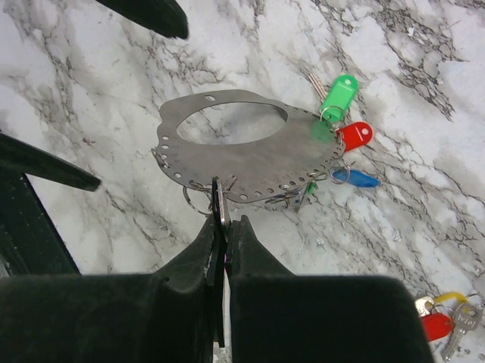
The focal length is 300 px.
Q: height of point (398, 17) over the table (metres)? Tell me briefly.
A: Its height is 0.000 m.
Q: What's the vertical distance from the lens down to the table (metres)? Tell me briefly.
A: It's 0.280 m up.
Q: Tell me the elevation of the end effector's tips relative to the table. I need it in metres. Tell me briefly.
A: I'd estimate 0.131 m.
